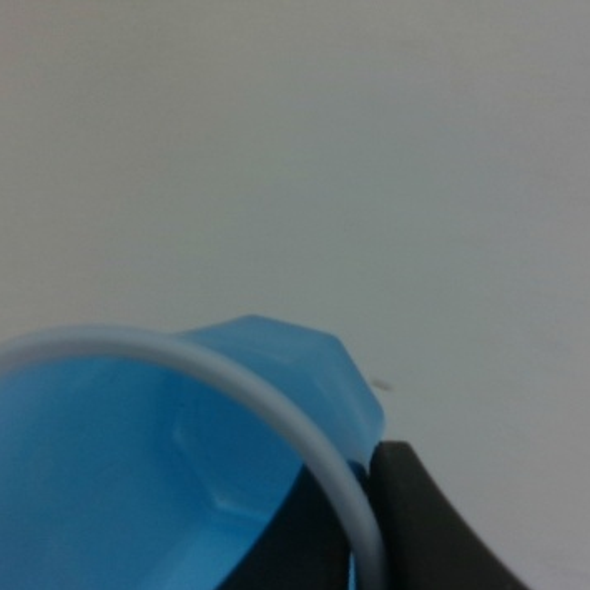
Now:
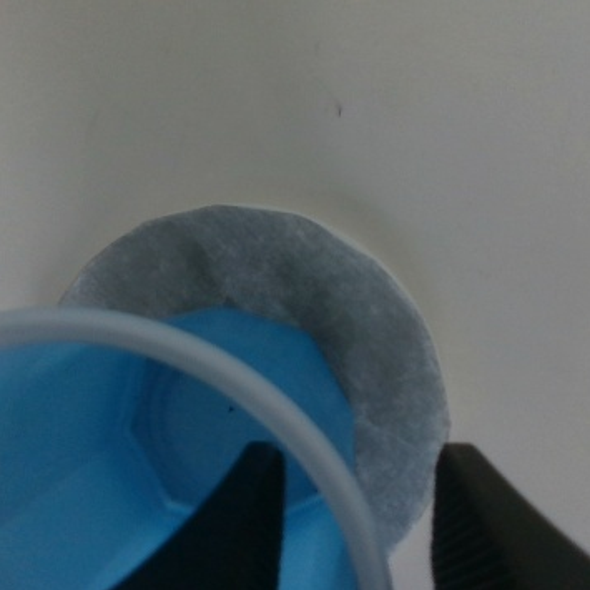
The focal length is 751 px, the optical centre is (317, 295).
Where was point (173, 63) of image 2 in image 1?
out of view
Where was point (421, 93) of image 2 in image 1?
out of view
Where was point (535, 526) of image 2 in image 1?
on the gripper
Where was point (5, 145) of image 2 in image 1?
out of view
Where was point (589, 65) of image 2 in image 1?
out of view
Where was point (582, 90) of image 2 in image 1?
out of view
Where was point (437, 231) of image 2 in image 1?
out of view
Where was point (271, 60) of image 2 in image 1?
out of view
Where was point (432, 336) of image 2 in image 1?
out of view
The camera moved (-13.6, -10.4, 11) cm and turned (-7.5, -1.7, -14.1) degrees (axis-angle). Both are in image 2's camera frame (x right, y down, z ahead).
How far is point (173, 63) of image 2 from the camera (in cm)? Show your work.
Same point in image 1: out of view, so can't triangulate
Depth ≈ 15.6 cm
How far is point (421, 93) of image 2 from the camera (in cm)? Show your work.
Same point in image 1: out of view, so can't triangulate
Depth ≈ 14.9 cm
